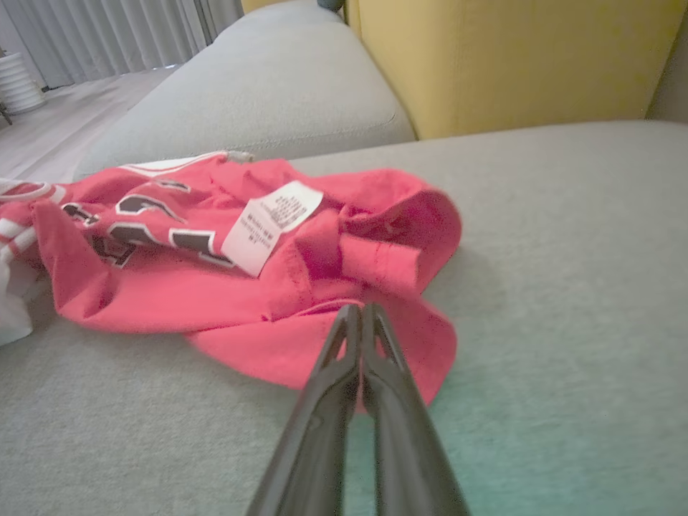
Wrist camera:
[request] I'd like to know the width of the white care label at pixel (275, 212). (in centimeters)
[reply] About 2.4 centimeters
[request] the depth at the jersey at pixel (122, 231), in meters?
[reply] About 0.204 meters
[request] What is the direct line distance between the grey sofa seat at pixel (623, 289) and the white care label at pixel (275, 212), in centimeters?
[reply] About 18.4 centimeters
